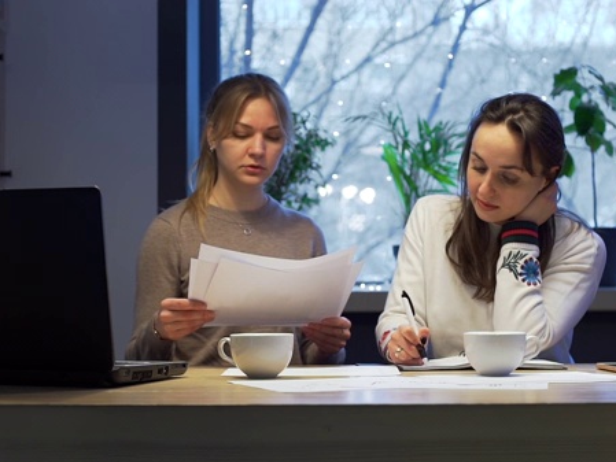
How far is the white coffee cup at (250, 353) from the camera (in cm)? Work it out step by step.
Endpoints: (217, 352), (293, 352)
Real size ≈ 11.0 cm
Apparent size = 293 - 217 = 76 px
Focal length ≈ 1050 px
Distance = focal length · real size / apparent size = 1050 · 11.0 / 76 = 152.0 cm
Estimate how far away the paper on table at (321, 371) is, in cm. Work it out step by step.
Endpoints: (221, 372), (399, 370)
Real size ≈ 28.3 cm
Apparent size = √((399 - 221)² + (372 - 370)²) = 178 px
Distance = focal length · real size / apparent size = 1050 · 28.3 / 178 = 166.9 cm
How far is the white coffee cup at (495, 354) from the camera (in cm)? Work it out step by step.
Endpoints: (464, 353), (525, 353)
Real size ≈ 9.0 cm
Apparent size = 525 - 464 = 61 px
Distance = focal length · real size / apparent size = 1050 · 9.0 / 61 = 154.9 cm
